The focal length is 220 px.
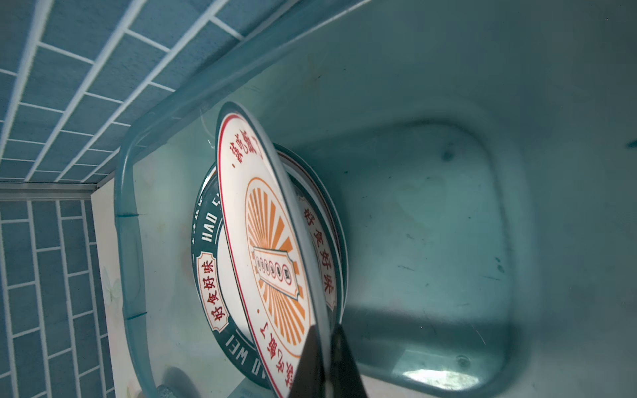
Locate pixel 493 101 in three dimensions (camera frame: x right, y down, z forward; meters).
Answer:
(0.105, -0.059, 0.137)

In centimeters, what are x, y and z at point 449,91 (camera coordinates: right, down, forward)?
(8.5, -7.0, 14.8)

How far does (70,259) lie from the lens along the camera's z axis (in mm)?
532

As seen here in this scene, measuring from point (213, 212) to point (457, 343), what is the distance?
0.236 meters

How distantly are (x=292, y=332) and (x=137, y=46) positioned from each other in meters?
0.289

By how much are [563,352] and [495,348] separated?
32 millimetres

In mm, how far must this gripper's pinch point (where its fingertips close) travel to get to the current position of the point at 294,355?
54

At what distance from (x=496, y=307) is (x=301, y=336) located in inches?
4.80

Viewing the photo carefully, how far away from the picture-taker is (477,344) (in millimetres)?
145

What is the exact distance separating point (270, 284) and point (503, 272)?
0.150 meters

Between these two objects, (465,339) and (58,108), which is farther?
(58,108)

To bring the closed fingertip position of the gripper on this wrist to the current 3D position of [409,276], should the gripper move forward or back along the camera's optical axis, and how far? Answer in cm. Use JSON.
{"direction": "forward", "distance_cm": 7.0}

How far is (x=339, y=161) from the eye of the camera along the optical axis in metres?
0.191

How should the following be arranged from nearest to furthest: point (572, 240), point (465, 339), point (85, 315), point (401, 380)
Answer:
point (572, 240) → point (465, 339) → point (401, 380) → point (85, 315)

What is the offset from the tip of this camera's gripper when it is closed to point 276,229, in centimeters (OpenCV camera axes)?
(-2.7, -3.8, 3.8)

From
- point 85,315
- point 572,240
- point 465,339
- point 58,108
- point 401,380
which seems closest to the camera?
point 572,240

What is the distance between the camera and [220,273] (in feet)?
0.782

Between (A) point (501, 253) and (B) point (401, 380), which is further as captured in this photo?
(B) point (401, 380)

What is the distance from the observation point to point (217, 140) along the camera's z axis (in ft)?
0.549

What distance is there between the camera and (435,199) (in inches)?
6.10

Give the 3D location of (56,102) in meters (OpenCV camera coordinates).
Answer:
(-0.324, -0.118, 0.274)

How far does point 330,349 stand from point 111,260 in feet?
2.022

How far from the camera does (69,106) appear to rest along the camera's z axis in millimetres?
285

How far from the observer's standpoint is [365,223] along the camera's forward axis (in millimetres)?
181

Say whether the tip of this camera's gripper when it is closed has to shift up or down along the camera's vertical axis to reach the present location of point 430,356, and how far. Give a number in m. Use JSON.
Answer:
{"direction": "down", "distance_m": 0.050}

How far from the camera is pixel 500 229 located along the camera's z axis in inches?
5.41
